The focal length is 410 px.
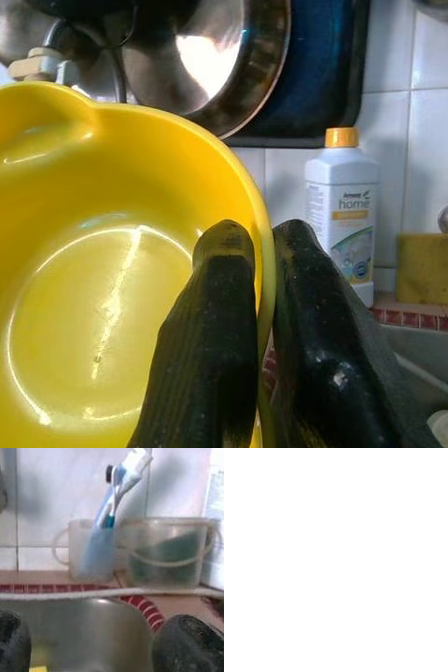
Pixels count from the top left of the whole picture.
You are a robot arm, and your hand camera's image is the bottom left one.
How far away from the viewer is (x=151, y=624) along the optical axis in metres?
0.467

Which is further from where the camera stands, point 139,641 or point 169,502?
point 169,502

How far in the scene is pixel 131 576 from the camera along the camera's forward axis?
1.764 ft

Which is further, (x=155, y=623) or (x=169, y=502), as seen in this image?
(x=169, y=502)

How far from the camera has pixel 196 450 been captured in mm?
601

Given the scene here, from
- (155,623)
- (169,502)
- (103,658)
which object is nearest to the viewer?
(155,623)

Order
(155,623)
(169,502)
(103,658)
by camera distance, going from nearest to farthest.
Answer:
(155,623) → (103,658) → (169,502)

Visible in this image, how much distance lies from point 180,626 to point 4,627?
0.043 meters

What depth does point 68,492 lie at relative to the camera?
58.6 cm

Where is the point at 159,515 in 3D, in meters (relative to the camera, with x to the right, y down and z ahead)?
(0.069, -0.065, 0.619)

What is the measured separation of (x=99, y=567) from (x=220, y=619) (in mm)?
175

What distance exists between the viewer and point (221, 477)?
0.550m

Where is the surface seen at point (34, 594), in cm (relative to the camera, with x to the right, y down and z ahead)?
(-10.3, 4.6, 52.2)

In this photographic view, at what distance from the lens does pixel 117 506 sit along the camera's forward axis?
1.805ft

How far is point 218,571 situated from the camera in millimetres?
561

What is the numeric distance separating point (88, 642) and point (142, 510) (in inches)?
8.31

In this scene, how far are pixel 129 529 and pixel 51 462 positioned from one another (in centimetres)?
15.0

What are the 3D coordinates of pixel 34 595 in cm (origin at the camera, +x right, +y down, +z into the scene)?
(-10.2, 4.7, 52.0)

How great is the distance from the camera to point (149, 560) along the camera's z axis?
1.692 feet

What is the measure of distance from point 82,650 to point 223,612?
20.1 centimetres

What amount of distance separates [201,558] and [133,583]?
9.3cm

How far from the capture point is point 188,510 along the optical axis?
0.624 metres
